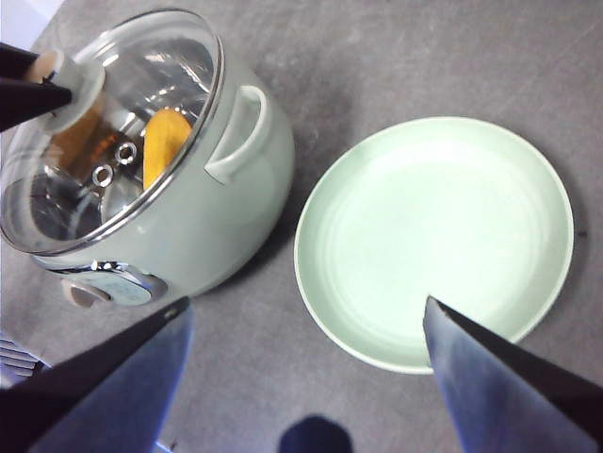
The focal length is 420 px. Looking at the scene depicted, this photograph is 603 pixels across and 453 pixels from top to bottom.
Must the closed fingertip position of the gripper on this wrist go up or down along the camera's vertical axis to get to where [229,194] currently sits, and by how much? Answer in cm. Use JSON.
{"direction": "up", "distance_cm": 4.9}

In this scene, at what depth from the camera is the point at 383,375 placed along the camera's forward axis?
305 mm

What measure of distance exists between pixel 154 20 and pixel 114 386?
0.392m

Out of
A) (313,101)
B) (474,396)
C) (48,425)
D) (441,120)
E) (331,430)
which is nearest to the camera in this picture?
(48,425)

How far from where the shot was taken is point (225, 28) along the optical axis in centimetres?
59.6

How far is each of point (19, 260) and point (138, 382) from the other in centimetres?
59.4

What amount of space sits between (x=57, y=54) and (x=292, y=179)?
0.200 metres

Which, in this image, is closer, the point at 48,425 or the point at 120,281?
the point at 48,425

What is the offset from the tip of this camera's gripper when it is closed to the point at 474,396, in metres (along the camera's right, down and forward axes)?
(0.038, 0.013, -0.036)

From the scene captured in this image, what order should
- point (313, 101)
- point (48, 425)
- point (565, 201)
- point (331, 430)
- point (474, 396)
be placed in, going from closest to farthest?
point (48, 425)
point (474, 396)
point (565, 201)
point (331, 430)
point (313, 101)

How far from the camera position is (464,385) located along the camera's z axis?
0.102m

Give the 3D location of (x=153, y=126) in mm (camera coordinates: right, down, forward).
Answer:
(-146, -92, 400)

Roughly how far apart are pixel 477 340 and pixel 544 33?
364 millimetres

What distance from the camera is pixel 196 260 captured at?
0.333m

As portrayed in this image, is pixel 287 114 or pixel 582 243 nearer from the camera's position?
pixel 582 243

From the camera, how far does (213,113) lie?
296 millimetres

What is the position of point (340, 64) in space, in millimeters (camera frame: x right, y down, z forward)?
(34, -174, 462)

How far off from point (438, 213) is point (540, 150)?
0.290 ft

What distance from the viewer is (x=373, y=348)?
0.300 meters

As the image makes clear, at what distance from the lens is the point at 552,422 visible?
0.239ft

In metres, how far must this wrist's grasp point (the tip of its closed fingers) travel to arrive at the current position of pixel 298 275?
0.207

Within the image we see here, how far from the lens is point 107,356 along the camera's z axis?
0.090 meters

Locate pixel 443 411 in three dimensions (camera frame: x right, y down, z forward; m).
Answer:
(0.088, 0.121, 0.279)

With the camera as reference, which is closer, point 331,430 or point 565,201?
point 565,201

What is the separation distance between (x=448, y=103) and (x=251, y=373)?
289 millimetres

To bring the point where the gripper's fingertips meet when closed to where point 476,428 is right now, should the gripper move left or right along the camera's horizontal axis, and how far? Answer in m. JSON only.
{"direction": "right", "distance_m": 0.038}

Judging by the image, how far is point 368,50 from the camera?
45.2cm
